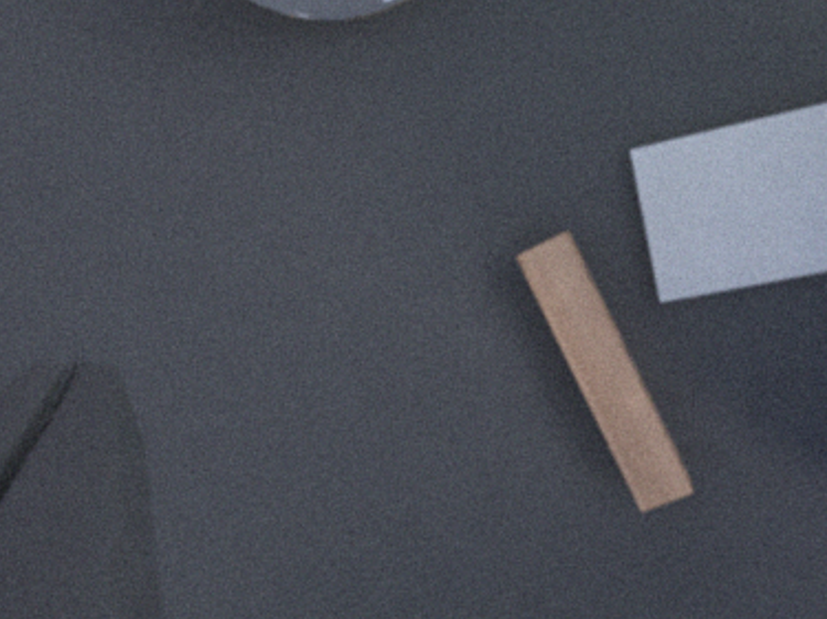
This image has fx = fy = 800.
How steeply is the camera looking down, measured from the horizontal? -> 73 degrees
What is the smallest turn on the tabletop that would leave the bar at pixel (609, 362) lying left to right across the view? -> 63 degrees
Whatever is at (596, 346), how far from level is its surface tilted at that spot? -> 0 degrees
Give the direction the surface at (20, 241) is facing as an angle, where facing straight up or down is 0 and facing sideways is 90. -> 0 degrees
